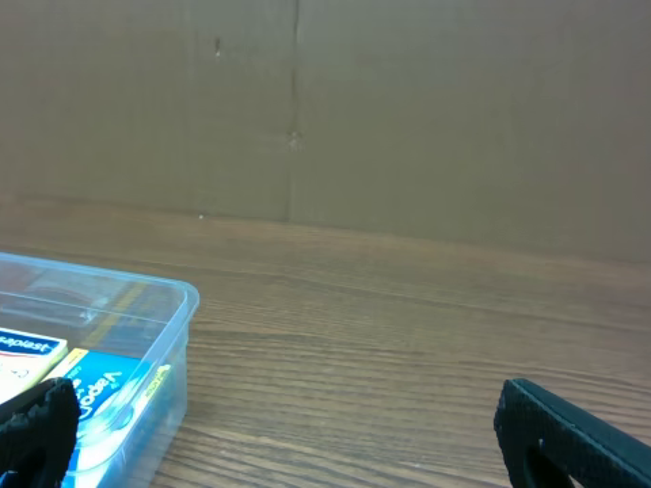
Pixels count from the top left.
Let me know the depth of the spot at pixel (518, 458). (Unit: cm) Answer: The spot at pixel (518, 458) lies at roughly 9.1 centimeters from the camera.
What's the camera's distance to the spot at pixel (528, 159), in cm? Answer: The depth of the spot at pixel (528, 159) is 57.2 centimeters.
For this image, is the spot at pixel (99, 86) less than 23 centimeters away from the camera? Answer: nope
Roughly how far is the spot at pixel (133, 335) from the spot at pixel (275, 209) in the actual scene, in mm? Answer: The spot at pixel (275, 209) lies at a distance from the spot at pixel (133, 335) of about 348 millimeters.
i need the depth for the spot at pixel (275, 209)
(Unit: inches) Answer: The range from the camera to the spot at pixel (275, 209) is 24.9 inches.
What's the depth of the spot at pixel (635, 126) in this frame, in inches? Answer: Seen from the camera, the spot at pixel (635, 126) lies at a depth of 21.5 inches.
